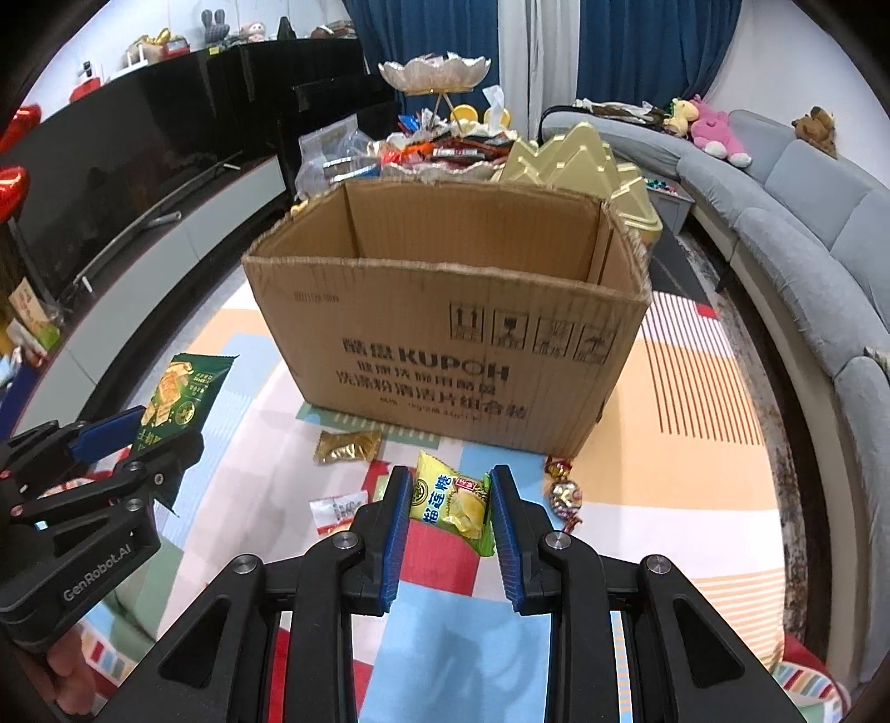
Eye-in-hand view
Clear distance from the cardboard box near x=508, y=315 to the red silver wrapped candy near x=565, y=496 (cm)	1.9cm
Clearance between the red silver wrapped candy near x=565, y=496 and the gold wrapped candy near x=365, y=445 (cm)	12.8cm
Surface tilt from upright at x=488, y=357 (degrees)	2 deg
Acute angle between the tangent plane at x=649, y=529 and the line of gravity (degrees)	90 deg
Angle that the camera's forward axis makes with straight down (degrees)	42 deg
